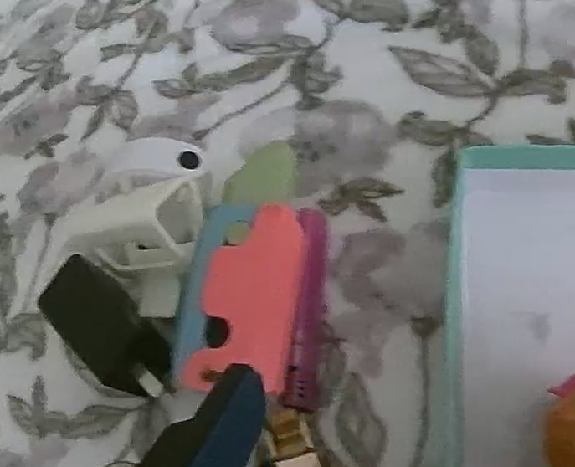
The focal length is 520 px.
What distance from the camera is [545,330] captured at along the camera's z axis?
17.1 cm

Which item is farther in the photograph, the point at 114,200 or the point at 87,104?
the point at 87,104

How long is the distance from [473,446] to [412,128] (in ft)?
0.466

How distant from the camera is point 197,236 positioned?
0.645 ft

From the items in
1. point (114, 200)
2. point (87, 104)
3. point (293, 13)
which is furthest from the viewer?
point (87, 104)

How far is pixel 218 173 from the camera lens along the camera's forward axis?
0.250 metres

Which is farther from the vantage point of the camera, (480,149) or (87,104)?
(87,104)

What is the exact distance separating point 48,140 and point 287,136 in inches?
6.55

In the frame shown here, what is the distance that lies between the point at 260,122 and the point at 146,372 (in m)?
0.133

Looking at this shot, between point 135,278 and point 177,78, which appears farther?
point 177,78

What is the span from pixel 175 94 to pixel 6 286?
5.74 inches

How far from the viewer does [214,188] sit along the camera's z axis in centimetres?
24.6

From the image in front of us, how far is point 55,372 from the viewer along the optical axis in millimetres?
229

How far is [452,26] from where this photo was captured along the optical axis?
251 mm

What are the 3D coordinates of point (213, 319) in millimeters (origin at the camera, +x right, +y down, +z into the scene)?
(-26, 29, 173)

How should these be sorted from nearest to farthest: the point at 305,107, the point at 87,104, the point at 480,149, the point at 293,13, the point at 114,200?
the point at 480,149, the point at 114,200, the point at 305,107, the point at 293,13, the point at 87,104

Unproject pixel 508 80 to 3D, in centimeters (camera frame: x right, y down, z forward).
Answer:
(10.5, -7.6, 22.8)

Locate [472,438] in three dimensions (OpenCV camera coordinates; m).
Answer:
(0.062, 0.074, 0.163)

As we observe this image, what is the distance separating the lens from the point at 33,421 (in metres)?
0.221

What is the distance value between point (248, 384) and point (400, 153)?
0.492 ft

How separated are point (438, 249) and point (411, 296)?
0.023m

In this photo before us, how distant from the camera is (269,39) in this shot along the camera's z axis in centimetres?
28.0

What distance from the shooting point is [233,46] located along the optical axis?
28.6 centimetres
